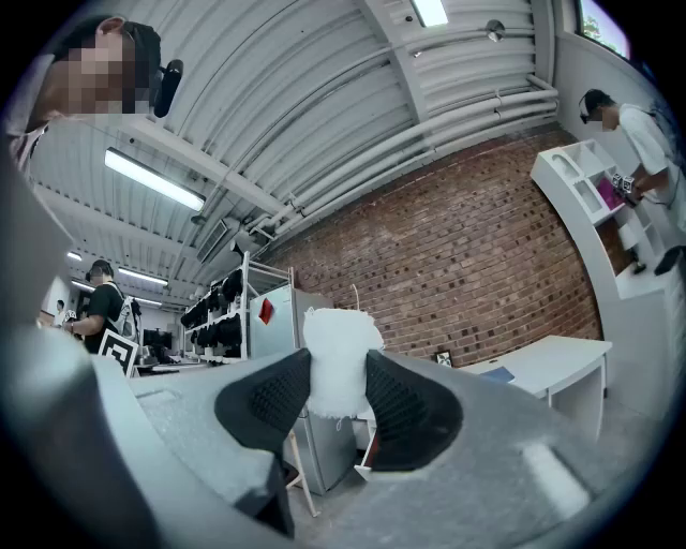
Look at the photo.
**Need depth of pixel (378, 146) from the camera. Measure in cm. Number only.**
121

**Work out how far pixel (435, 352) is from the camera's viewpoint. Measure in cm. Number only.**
102

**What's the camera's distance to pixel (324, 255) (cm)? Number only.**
183

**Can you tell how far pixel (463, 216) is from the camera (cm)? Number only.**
112

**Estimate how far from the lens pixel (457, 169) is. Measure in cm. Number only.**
121

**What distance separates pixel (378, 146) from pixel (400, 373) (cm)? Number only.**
168

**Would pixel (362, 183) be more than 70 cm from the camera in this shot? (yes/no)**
yes

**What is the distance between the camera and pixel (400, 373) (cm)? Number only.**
7

